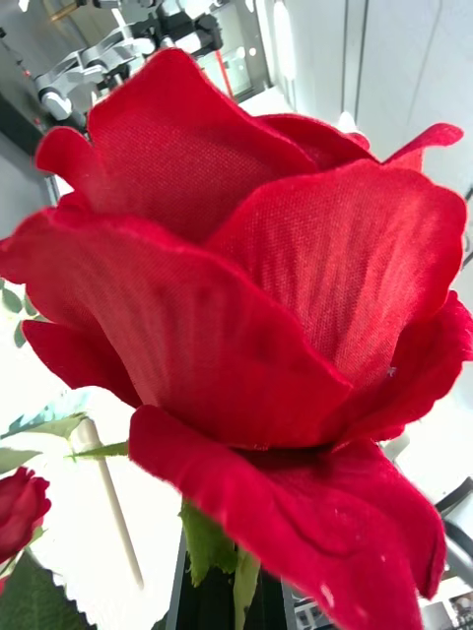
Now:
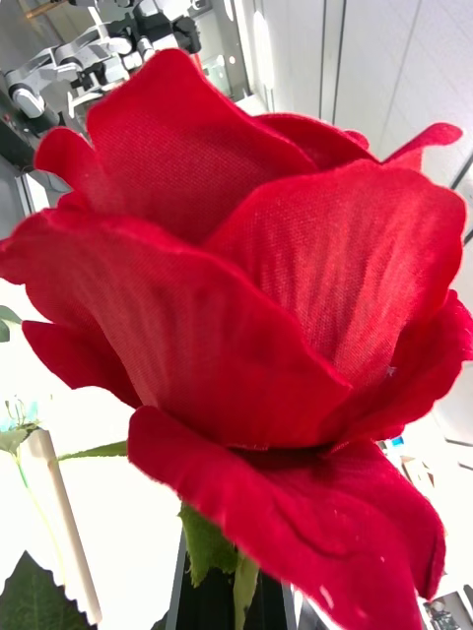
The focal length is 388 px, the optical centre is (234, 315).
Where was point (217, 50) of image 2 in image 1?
[237, 42]
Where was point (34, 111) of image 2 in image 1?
[62, 113]
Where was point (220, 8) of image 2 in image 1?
[240, 0]
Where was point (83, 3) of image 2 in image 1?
[107, 5]
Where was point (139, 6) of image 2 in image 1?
[162, 6]
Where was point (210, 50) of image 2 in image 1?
[230, 43]
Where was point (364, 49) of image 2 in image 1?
[387, 37]
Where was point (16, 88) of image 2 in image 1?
[45, 91]
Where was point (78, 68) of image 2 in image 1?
[103, 70]
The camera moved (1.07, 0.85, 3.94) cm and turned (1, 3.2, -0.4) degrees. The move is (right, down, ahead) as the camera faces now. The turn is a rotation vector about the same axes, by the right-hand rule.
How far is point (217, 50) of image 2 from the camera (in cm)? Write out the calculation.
Match in image 1: (237, 42)
Lens distortion: small
Corrected for the turn = (237, 42) rotated by (-1, -3.2, 0.4) degrees = (217, 52)
Shift in y = 52 - 50 = 2 px, too small to triangulate
Depth: about 569.2 cm
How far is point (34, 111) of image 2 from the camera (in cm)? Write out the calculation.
Match in image 1: (62, 113)
Lens distortion: small
Corrected for the turn = (62, 113) rotated by (-1, -3.2, 0.4) degrees = (39, 115)
Shift in x = 39 - 34 = 5 px, too small to triangulate
Depth: about 243.2 cm
